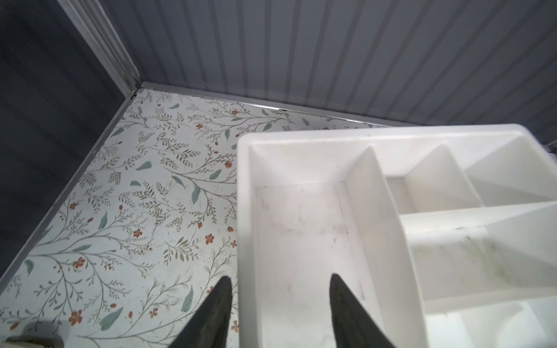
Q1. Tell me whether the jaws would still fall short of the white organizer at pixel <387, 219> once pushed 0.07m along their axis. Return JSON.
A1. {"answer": false}

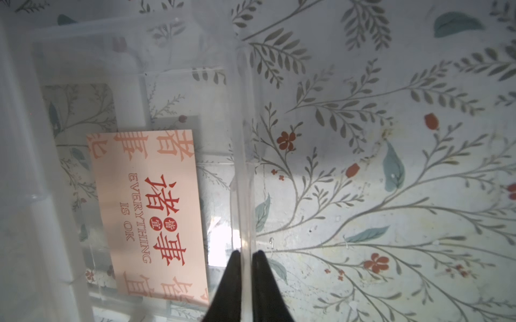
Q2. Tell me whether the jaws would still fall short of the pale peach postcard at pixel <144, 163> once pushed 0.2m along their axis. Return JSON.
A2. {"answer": false}

